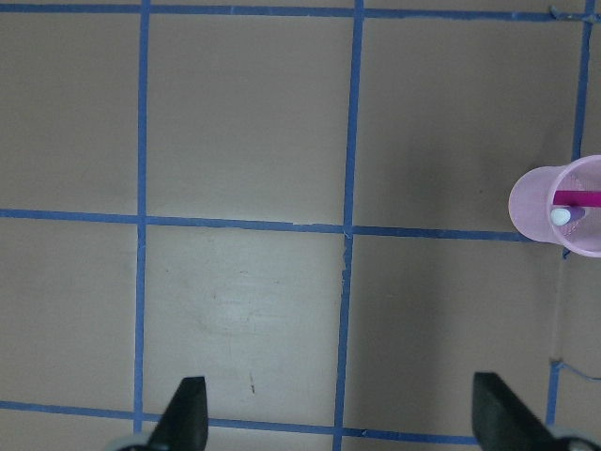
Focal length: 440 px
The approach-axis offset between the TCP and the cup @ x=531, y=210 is 27 cm.
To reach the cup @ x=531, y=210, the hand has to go right.
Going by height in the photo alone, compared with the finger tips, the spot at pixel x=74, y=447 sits lower.
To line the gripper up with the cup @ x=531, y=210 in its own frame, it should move 21 cm right and 4 cm up.
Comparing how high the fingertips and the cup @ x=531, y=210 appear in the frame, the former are lower.
